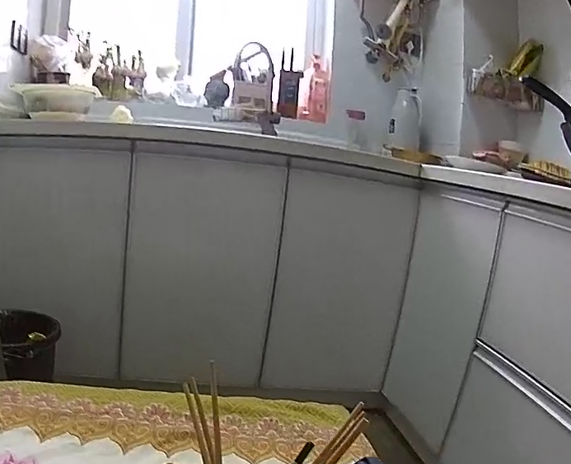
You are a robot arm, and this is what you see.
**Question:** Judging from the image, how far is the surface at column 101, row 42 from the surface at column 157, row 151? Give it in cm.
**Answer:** 76.8 cm

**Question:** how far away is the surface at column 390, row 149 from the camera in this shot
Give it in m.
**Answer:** 1.798 m

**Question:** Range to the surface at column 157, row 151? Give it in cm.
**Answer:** 123.5 cm

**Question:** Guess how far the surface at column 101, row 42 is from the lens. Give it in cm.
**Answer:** 170.7 cm

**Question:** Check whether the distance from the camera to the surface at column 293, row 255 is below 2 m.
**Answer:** Yes

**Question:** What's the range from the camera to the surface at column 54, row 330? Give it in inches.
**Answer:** 41.3 in

